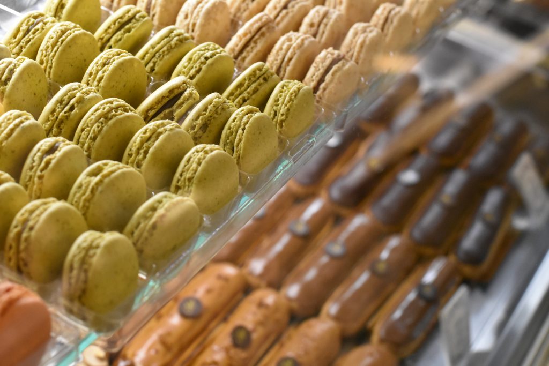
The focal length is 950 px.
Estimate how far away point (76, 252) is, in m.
0.478
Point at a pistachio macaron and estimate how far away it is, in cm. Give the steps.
Location: (42, 238)
Edges: (20, 271), (66, 202)
Apparent span = √((66 − 20)² + (271 − 202)²) = 83 px
Actual span ≈ 4.2 cm
Distance from the camera = focal length × actual span ÷ apparent span = 950 × 4.2 ÷ 83 = 48.1 cm
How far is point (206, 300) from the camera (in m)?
0.694
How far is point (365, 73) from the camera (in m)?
0.639
